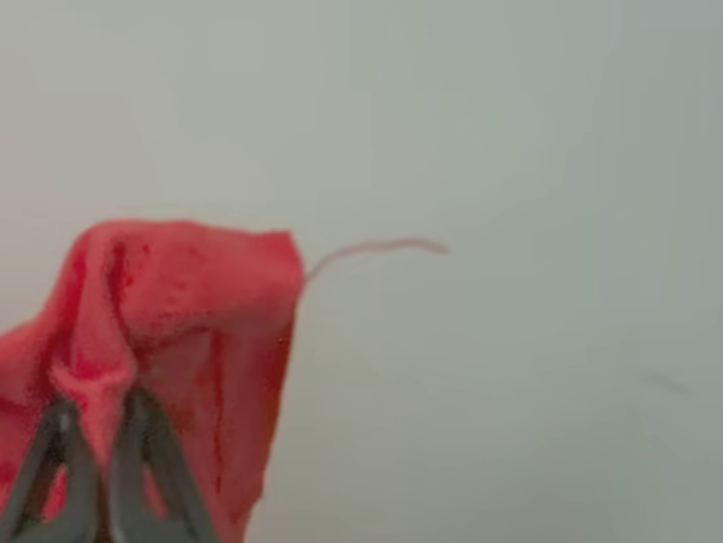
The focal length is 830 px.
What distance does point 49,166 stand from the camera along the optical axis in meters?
0.198

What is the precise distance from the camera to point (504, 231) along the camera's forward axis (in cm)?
22.6

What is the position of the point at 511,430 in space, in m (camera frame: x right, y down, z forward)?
(0.040, 0.045, 0.250)

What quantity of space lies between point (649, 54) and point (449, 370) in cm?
8.6

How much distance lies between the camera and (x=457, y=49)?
0.678ft

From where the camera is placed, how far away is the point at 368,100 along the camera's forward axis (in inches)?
8.14

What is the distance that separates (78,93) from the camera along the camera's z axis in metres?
0.193

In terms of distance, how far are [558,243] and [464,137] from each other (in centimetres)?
3.8

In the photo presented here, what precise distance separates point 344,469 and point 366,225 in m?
0.075

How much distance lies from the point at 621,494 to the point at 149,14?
0.616ft

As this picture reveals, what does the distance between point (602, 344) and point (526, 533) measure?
0.209ft

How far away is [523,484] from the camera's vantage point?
25.8 cm

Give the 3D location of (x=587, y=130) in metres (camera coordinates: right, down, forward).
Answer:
(0.049, -0.032, 0.220)

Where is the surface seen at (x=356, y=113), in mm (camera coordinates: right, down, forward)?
(-2, -37, 208)

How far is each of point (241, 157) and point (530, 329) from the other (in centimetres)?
8.9

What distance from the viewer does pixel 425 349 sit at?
0.773 feet

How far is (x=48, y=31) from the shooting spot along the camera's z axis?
0.186m

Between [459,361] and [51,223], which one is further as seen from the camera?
[459,361]

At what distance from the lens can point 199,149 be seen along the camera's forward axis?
0.204 meters
